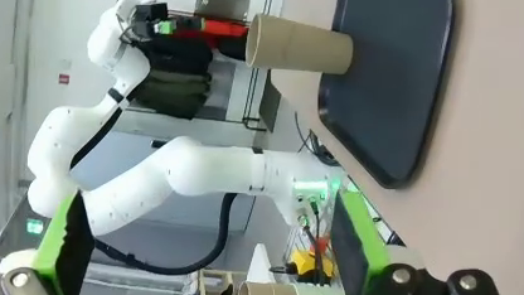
the tan cup located at (279,43) z-depth: 26.1 inches.
the tray located at (396,11) → the tan cup located at (279,43) length: 7.1 inches.
the tray located at (396,11) observed depth: 22.2 inches.
breadth of the tan cup located at (279,43): 2.8 inches.
max dimension of the tan cup located at (279,43): 6.7 inches.
